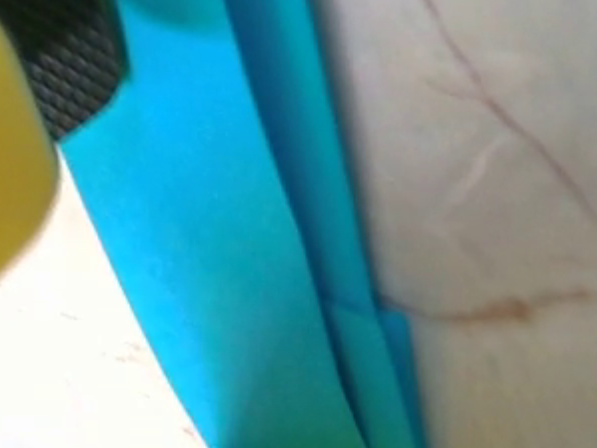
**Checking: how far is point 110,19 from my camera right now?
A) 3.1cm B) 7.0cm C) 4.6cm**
B) 7.0cm

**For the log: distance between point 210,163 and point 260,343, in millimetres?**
19mm

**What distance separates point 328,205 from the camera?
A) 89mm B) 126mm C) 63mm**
C) 63mm

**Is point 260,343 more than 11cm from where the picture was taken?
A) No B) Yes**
A) No

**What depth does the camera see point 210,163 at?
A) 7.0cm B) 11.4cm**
A) 7.0cm

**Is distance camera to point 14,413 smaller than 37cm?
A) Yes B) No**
A) Yes

